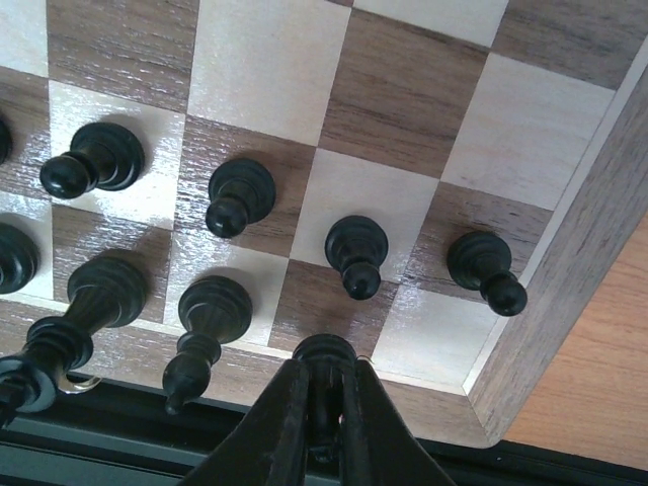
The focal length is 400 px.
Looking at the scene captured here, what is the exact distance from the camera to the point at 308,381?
0.277 feet

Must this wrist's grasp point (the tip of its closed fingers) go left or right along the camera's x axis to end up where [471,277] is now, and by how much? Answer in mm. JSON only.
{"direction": "right", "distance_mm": 34}

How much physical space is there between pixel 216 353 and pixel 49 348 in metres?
0.033

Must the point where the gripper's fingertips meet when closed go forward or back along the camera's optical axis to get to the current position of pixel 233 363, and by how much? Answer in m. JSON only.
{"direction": "forward", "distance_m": 0.024}

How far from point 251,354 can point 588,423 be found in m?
0.145

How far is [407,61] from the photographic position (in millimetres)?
85

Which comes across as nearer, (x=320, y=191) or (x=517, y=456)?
(x=320, y=191)

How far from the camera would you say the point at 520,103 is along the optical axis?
0.088 meters

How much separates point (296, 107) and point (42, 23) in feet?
0.182

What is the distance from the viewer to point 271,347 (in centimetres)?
11.6

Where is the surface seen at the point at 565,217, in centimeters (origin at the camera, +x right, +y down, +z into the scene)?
(6.1, -0.6, 9.9)

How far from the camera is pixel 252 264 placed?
4.15 inches

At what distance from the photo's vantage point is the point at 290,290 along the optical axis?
10.8 centimetres

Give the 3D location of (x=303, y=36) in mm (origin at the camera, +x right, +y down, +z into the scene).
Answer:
(-5, -43, 83)

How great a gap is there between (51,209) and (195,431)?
12.1cm

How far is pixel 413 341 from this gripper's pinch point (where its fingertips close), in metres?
0.032

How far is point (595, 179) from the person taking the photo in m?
0.095

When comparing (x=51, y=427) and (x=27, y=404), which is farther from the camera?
(x=51, y=427)

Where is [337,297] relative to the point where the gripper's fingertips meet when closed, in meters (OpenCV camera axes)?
(0.003, -0.019, 0.014)

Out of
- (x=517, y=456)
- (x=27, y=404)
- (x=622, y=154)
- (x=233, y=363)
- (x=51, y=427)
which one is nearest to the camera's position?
(x=27, y=404)

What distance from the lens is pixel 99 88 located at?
0.087 meters

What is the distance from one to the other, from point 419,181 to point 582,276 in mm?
54

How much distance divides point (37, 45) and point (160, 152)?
32 millimetres

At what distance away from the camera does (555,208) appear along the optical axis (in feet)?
0.323

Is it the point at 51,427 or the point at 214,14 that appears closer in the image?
the point at 214,14

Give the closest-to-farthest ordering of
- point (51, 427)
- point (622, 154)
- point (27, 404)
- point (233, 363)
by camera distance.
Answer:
point (27, 404), point (622, 154), point (233, 363), point (51, 427)

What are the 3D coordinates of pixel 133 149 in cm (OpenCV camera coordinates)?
(-4.3, -2.1, 8.9)
